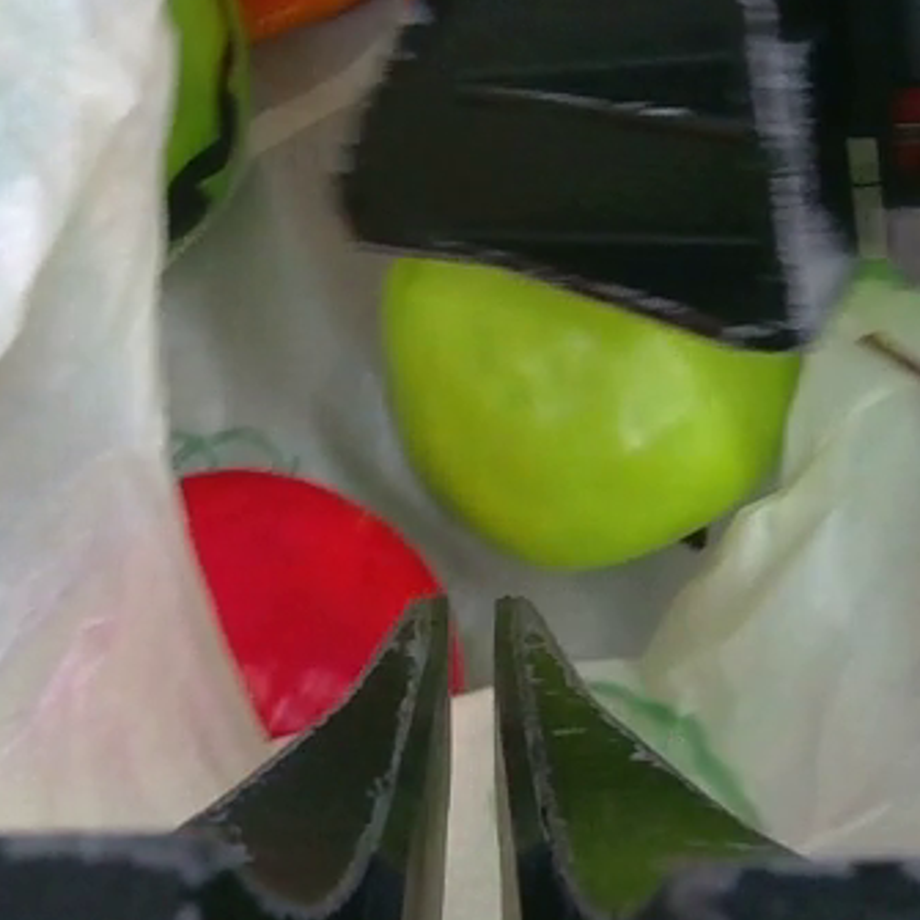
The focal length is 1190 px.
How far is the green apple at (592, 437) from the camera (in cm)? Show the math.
Real size ≈ 6.8 cm
Edge pixels: (389, 378), (755, 486)
Apparent size = √((755 − 389)² + (486 − 378)²) = 382 px
Distance = focal length × real size ÷ apparent size = 1190 × 6.8 ÷ 382 = 21.2 cm
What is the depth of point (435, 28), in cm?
14.4
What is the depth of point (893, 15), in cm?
11.1
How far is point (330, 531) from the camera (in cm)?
19.7
